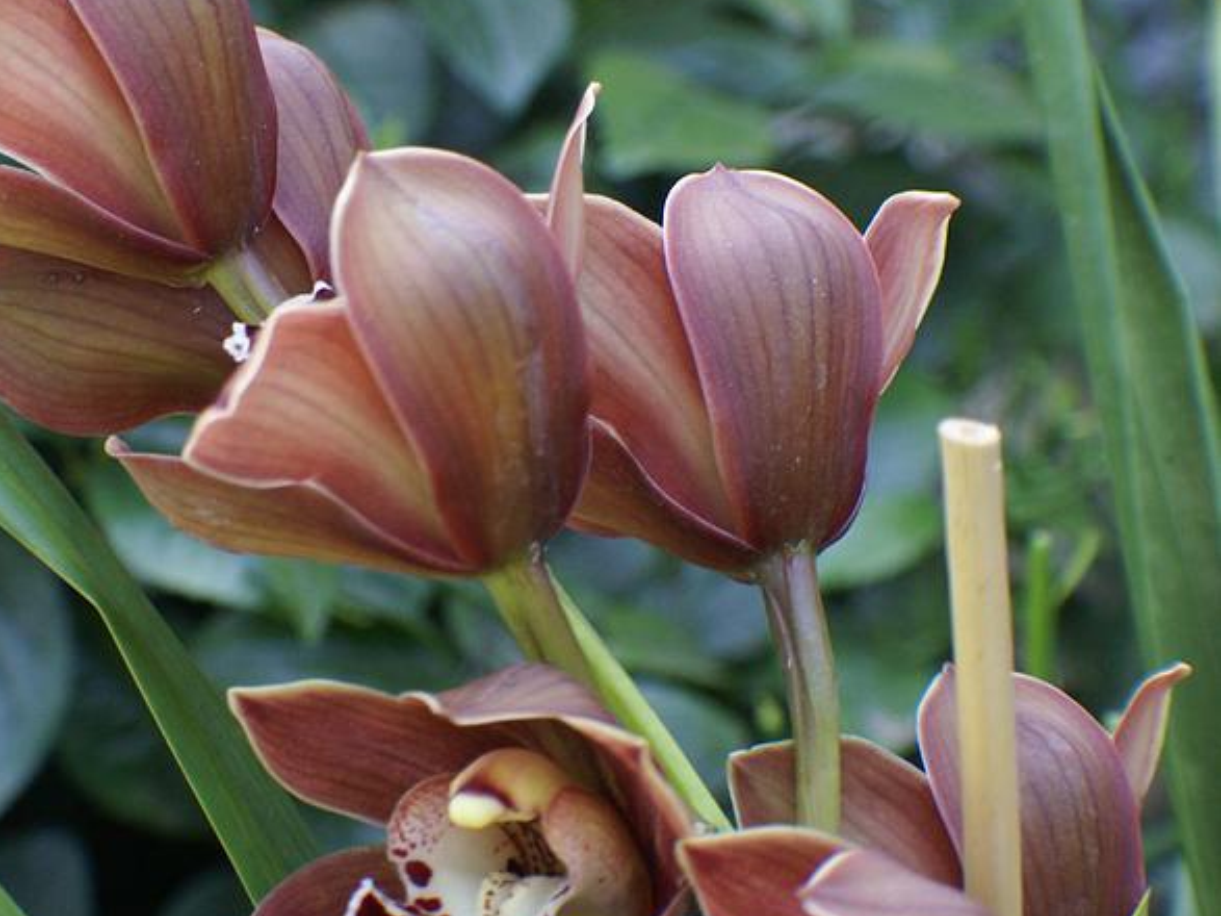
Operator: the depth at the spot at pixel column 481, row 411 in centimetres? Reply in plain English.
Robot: The depth is 26.6 cm.
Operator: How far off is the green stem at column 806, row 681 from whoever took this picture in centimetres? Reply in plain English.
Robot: 29.4 cm.
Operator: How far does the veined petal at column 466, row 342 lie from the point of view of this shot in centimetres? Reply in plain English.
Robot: Its depth is about 26.4 cm.
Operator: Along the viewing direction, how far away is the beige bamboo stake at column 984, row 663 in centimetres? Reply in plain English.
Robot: Approximately 26.3 cm.
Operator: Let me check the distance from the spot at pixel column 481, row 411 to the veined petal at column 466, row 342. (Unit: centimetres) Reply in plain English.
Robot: Around 0.7 cm, point to point.
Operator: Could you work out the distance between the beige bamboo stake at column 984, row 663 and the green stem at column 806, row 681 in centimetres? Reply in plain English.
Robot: They're about 3.4 cm apart.
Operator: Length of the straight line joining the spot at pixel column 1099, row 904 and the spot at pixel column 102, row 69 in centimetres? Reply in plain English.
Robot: Roughly 13.6 cm.
